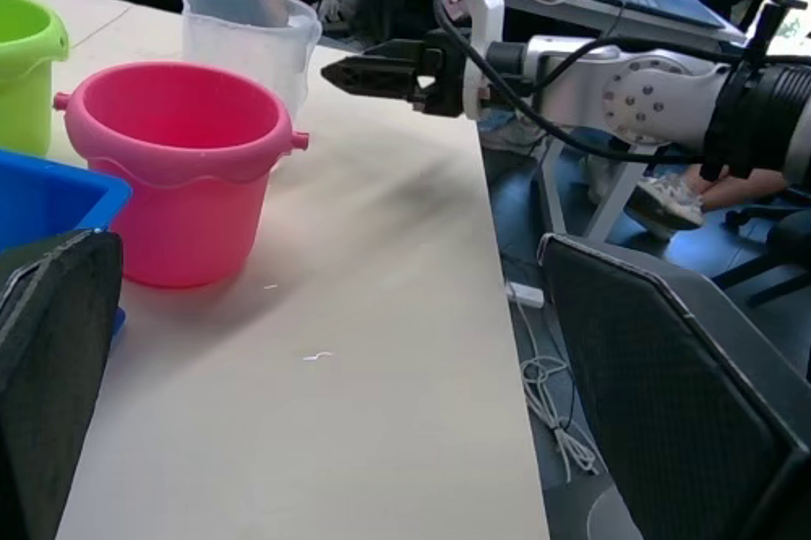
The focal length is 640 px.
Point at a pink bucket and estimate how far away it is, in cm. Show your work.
Location: (195, 135)
Opposite edges: (157, 64), (242, 266)
Apparent size = sqrt((242 - 157)^2 + (266 - 64)^2) = 219 px
True size ≈ 11.9 cm
Distance = focal length * true size / apparent size = 640 * 11.9 / 219 = 34.8 cm
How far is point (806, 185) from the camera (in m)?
0.338
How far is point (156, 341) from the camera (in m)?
0.288
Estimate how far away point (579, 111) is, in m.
0.397
